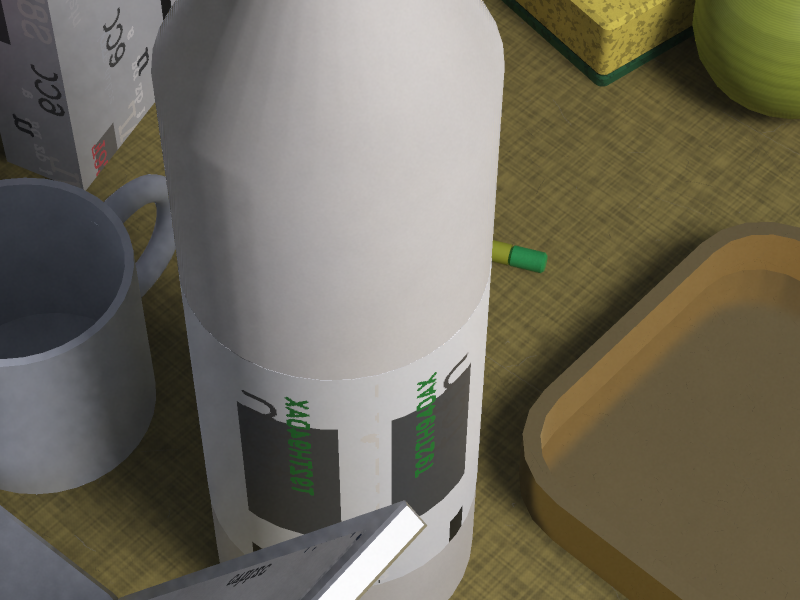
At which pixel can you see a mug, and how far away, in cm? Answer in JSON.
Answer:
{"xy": [53, 301], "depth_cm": 71.7}

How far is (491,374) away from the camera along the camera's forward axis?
2.335ft

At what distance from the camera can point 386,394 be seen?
1.743ft

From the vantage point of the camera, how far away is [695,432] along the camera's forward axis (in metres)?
0.69

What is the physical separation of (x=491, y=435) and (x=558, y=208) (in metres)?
0.11

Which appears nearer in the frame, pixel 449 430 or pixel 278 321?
pixel 278 321

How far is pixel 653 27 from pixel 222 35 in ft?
1.21

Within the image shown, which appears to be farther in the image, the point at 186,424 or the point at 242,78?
the point at 186,424

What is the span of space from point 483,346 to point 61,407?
15.8 centimetres

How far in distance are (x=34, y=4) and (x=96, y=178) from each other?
10.0 cm

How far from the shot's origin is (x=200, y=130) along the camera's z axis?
18.29 inches

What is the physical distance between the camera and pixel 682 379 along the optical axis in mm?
707

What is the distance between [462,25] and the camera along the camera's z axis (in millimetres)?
466

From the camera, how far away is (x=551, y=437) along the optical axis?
692mm

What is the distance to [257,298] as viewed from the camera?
499 mm

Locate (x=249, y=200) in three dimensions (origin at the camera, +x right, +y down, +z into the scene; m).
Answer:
(-0.036, -0.024, 0.468)

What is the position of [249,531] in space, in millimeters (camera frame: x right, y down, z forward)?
(-47, 72, 604)

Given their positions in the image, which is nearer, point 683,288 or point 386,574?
point 386,574
